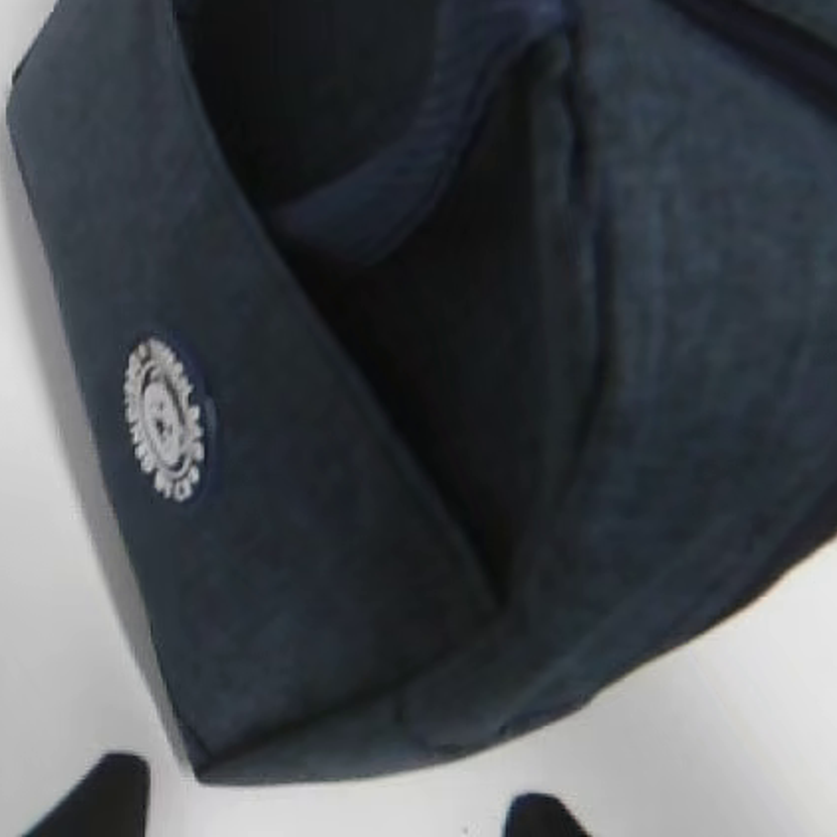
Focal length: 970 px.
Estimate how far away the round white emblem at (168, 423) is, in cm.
21.9
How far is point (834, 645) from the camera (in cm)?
30.6
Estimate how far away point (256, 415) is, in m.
0.19
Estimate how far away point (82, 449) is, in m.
0.28
